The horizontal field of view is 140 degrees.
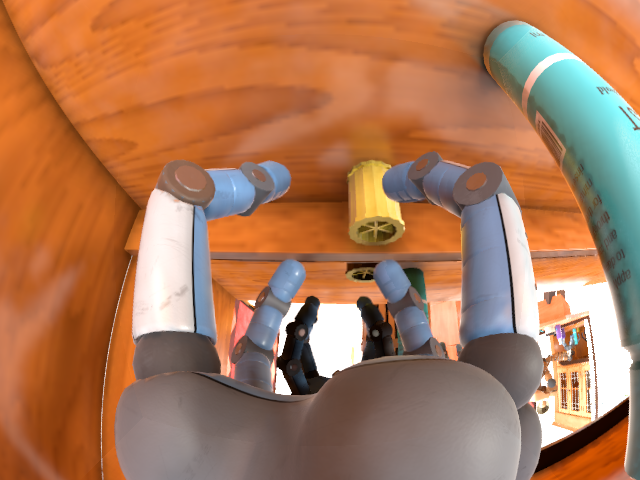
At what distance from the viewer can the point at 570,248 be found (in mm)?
231

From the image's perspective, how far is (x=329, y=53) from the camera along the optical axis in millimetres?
142

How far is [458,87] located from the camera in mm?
152

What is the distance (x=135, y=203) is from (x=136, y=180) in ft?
0.20

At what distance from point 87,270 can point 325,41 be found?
0.32 metres

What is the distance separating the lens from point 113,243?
25.6cm

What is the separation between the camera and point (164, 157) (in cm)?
22.5

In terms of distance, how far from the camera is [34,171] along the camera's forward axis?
0.436ft

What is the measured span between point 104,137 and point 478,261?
31.4cm

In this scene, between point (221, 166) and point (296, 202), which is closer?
point (221, 166)

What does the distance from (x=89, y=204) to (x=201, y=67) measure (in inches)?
8.09

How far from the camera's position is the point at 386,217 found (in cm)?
19.9

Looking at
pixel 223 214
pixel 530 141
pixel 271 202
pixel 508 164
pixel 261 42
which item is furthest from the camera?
pixel 271 202

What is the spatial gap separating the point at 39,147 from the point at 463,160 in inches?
16.18

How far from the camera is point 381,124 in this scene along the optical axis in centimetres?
19.2

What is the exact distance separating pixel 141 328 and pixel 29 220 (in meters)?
0.24

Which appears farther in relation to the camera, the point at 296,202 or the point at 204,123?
the point at 296,202

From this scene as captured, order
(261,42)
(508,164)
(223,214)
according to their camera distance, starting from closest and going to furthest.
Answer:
(223,214) → (261,42) → (508,164)

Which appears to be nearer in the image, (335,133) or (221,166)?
(335,133)

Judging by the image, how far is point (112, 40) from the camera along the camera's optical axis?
4.30 inches

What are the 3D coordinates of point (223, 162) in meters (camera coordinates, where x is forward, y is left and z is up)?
(0.235, 0.093, 0.075)

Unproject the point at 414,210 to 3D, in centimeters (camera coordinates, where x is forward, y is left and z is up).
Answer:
(27.3, -10.3, 3.2)

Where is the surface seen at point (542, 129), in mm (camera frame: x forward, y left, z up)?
(88, -109, 54)
